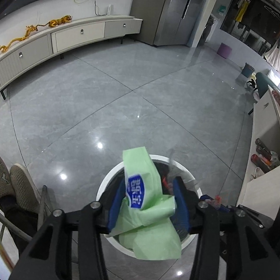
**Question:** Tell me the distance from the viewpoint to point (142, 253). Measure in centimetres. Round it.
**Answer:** 7

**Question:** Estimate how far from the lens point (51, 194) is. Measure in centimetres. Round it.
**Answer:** 44

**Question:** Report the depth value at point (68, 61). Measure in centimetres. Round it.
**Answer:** 102

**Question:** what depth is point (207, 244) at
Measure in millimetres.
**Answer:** 40

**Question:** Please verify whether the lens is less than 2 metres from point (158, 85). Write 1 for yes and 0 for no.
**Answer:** 1

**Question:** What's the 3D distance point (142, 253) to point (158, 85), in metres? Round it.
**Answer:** 1.00

